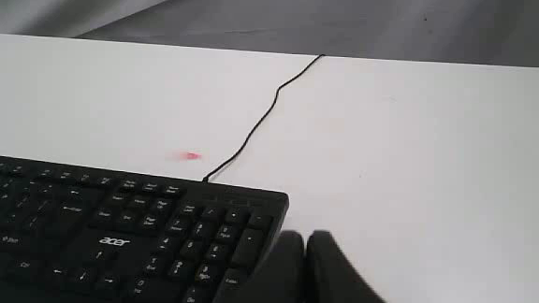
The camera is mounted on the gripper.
Does the end effector have to travel left to line up with the keyboard at x=132, y=235? -> yes
Is the keyboard at x=132, y=235 still farther away than 10 centimetres along the line the tool tip is pointing? -> yes
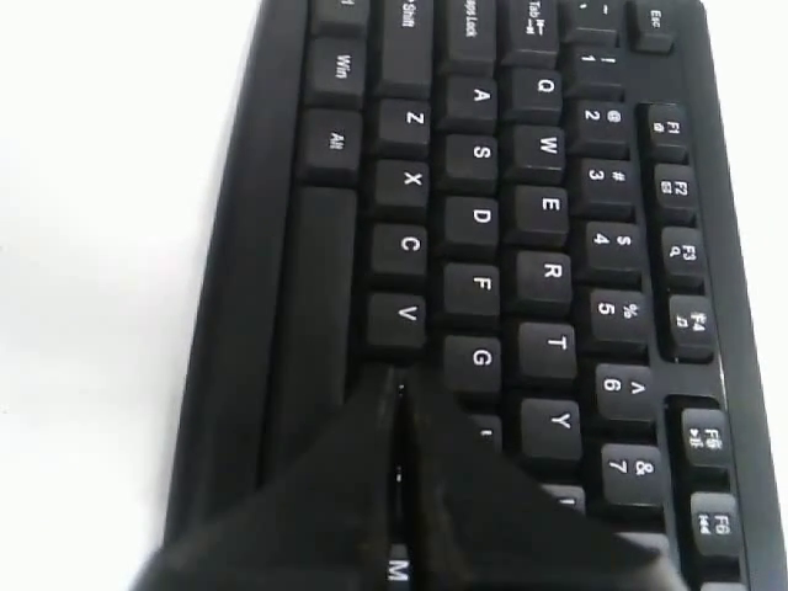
Does the end effector have to travel left to line up with the keyboard at x=480, y=161? -> no
Is the keyboard at x=480, y=161 still farther away than 4.3 centimetres along the line the tool tip is pointing? -> yes
